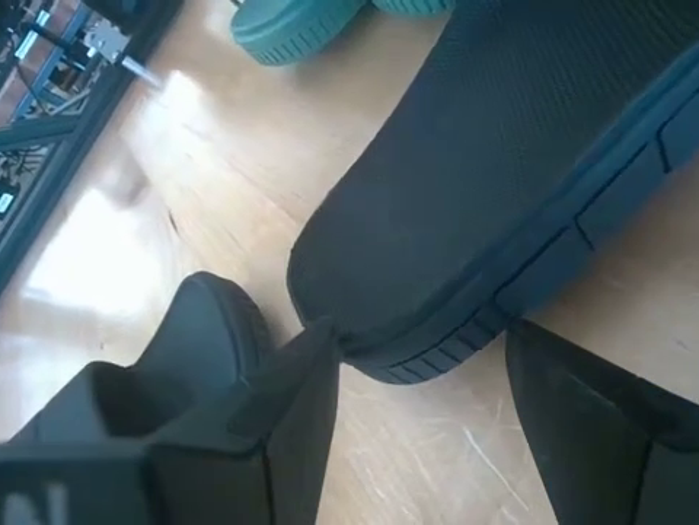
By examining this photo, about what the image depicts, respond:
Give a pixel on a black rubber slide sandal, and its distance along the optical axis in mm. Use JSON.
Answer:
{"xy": [535, 175], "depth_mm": 100}

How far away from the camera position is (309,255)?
148mm

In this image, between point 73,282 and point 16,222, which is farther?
point 16,222

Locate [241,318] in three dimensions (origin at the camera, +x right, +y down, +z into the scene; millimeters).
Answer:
(-40, 21, 180)

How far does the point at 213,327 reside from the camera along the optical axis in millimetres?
185

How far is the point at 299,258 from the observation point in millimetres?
152

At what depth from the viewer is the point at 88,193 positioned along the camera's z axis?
0.495 meters

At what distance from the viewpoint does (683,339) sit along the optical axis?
9.8cm

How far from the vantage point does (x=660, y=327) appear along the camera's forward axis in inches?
4.03

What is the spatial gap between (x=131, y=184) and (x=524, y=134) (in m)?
0.375

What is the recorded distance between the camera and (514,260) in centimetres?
10.0

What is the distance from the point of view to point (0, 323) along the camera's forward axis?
530 millimetres

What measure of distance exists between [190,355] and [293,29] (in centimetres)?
16.0

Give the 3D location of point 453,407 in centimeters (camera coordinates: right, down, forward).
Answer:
(3.0, 4.1, 13.1)

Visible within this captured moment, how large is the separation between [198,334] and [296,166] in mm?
96

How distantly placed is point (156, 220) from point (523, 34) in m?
0.282

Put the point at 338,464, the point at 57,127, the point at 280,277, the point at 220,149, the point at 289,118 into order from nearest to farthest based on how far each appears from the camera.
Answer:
the point at 338,464, the point at 280,277, the point at 289,118, the point at 220,149, the point at 57,127

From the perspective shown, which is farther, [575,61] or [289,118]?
[289,118]
